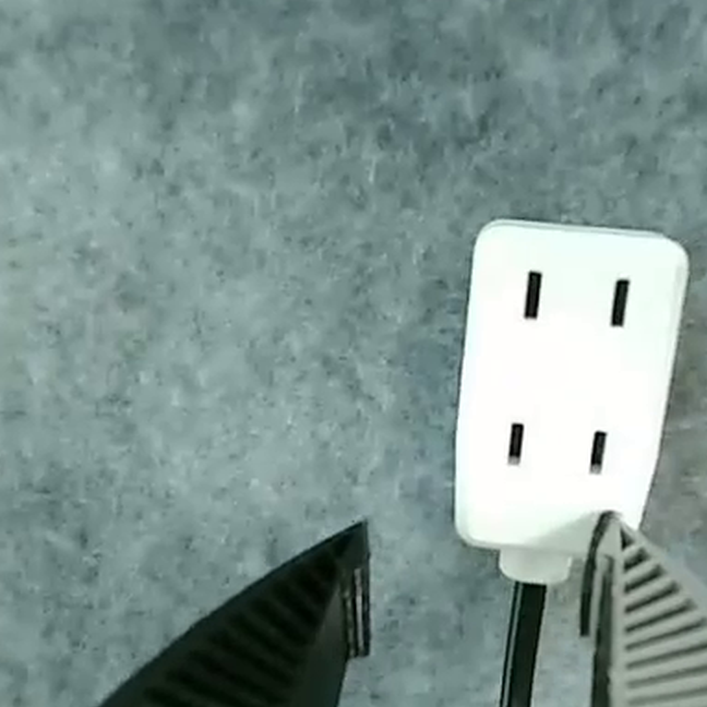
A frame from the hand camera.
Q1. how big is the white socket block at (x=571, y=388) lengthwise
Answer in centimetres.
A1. 4.7

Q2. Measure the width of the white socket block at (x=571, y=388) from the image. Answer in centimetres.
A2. 2.9

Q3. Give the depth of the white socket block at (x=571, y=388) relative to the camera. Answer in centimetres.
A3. 11.9

